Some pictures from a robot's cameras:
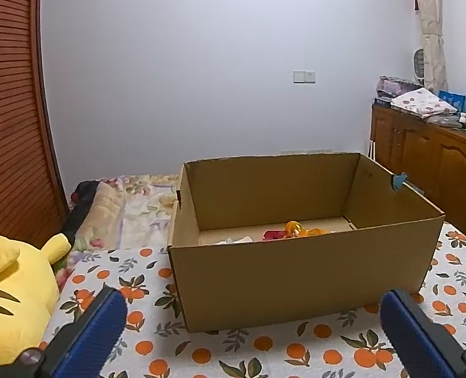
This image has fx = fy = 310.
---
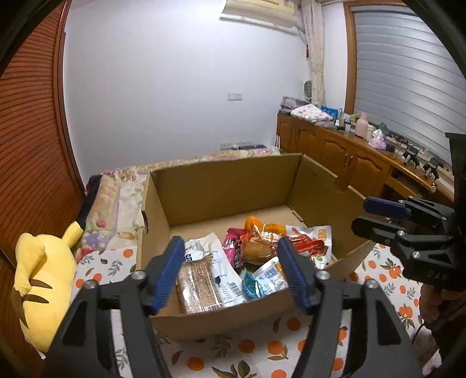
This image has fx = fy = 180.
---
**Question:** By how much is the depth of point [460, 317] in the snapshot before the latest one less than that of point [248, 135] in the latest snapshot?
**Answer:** 183.6cm

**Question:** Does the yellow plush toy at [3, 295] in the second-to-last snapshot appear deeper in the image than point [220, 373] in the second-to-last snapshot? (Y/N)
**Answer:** Y

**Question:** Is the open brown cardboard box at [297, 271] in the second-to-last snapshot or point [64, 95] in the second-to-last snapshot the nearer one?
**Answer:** the open brown cardboard box at [297, 271] in the second-to-last snapshot

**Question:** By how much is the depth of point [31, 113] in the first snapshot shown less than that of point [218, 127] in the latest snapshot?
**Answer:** 98.3cm

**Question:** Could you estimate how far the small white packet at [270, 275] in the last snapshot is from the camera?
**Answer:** 22.4cm

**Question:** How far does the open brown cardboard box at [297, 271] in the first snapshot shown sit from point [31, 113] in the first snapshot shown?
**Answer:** 112.5cm

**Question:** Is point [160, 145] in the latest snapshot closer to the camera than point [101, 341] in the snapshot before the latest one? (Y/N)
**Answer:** N

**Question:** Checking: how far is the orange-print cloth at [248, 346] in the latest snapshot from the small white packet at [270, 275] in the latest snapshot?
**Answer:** 10.5cm

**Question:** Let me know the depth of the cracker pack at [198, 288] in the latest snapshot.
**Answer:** 18.7cm

